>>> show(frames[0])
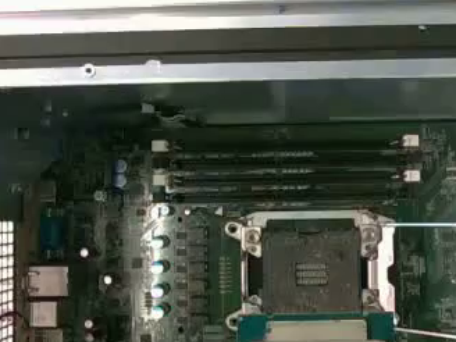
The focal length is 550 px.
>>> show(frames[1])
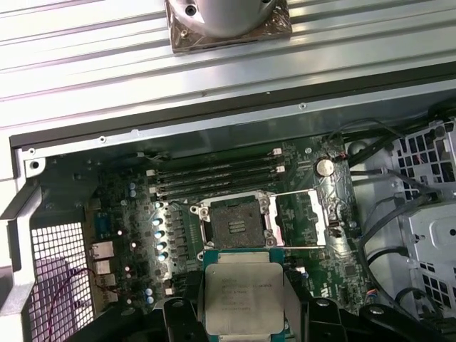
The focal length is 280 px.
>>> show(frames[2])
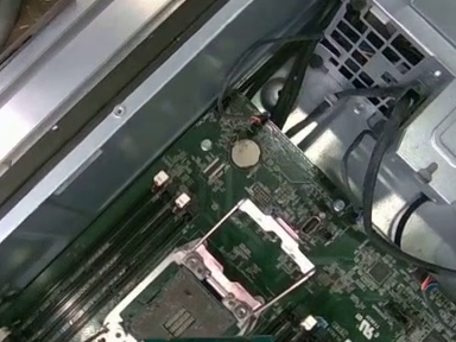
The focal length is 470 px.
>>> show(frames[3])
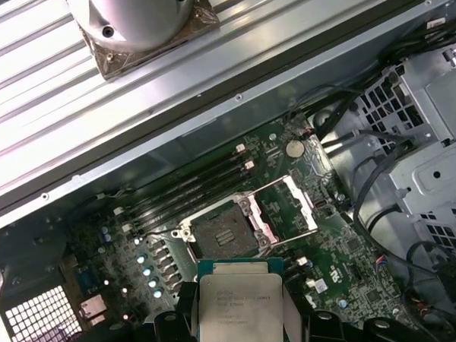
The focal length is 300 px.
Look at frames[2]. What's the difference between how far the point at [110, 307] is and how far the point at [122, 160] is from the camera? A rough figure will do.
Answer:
approx. 4 centimeters
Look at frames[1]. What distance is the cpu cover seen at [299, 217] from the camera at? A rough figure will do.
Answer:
approx. 33 centimeters
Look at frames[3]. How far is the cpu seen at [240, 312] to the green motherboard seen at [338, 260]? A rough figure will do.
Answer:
approx. 21 centimeters
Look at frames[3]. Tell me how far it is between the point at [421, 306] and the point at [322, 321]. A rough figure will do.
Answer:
approx. 28 centimeters
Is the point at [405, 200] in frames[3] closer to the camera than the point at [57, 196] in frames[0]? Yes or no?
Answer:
yes
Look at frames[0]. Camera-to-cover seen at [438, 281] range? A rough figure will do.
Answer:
approx. 32 centimeters
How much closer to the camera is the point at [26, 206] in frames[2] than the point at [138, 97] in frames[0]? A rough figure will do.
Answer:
11 centimeters
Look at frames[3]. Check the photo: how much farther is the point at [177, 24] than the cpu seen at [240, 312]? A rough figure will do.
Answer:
approx. 21 centimeters
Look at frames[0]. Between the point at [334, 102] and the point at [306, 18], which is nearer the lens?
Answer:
the point at [334, 102]
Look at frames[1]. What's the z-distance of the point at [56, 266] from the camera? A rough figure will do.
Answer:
approx. 25 centimeters
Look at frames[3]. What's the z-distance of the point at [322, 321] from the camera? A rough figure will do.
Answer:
approx. 11 centimeters
